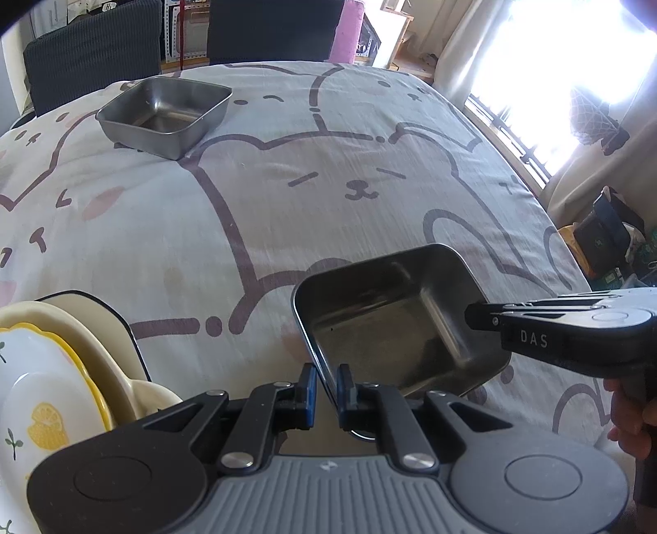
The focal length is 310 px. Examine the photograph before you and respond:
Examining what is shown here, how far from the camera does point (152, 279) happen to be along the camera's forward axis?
212mm

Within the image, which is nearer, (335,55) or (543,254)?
(543,254)

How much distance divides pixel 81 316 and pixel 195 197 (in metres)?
0.15

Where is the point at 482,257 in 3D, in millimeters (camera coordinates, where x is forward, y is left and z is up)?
(305, -171, 47)

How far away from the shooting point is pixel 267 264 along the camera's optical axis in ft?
0.79

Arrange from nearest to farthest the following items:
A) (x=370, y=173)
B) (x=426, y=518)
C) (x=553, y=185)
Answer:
(x=426, y=518) < (x=370, y=173) < (x=553, y=185)

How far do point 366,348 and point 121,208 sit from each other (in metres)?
0.25

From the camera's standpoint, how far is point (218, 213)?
0.25 metres

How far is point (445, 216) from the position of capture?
318 millimetres

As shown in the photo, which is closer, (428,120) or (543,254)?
(543,254)

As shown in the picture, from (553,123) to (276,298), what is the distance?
8.720 ft

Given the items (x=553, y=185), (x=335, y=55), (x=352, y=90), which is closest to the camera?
(x=352, y=90)

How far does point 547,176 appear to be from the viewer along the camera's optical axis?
181.1 cm

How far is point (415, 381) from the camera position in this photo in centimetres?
21.3

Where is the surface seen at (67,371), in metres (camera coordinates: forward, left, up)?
(0.114, 0.136, -0.037)

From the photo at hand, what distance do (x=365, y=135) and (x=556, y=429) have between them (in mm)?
417

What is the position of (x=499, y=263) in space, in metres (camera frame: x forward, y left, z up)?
(0.308, -0.195, 0.042)

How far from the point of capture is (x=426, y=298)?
24.1 centimetres

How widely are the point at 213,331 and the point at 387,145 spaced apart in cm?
30.9

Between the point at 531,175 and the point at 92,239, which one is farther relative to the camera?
the point at 531,175

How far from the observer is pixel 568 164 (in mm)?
1471

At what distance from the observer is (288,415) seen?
9.7cm

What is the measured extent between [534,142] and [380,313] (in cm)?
266.8
